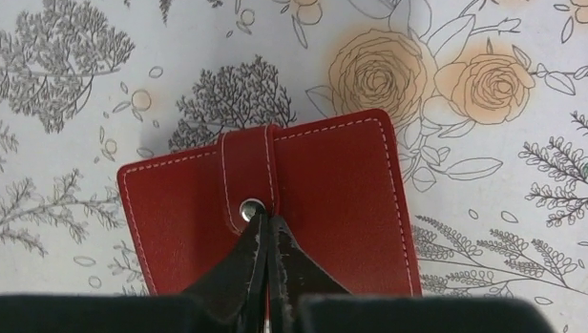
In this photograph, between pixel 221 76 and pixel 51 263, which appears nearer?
pixel 221 76

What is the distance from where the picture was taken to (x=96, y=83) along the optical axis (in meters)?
0.176

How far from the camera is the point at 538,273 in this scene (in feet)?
0.545

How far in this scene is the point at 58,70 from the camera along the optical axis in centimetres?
17.7

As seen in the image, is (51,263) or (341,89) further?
(51,263)

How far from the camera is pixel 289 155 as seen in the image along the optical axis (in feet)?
0.485

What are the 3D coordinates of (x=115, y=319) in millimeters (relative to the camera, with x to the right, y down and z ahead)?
(-14, 12, 31)

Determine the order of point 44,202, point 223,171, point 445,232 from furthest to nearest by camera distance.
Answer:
point 44,202, point 445,232, point 223,171

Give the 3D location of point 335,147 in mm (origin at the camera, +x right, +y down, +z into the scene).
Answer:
(14, -7, 147)

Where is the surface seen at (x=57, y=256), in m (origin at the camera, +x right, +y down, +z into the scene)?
(-0.114, 0.043, 0.192)

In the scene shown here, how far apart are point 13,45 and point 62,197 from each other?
71 mm

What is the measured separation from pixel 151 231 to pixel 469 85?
132mm

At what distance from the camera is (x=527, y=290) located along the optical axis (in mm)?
168

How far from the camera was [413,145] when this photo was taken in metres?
0.164

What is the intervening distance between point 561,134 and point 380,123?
7.0 cm

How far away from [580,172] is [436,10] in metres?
0.081

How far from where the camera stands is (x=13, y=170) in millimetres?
187

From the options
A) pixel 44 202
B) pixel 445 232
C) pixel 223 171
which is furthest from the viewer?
pixel 44 202

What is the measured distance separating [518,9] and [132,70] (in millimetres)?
152

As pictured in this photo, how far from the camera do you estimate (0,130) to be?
185 millimetres

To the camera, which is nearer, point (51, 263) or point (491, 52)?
point (491, 52)

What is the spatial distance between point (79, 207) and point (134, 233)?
0.163 feet

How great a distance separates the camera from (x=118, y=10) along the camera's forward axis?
0.170 m
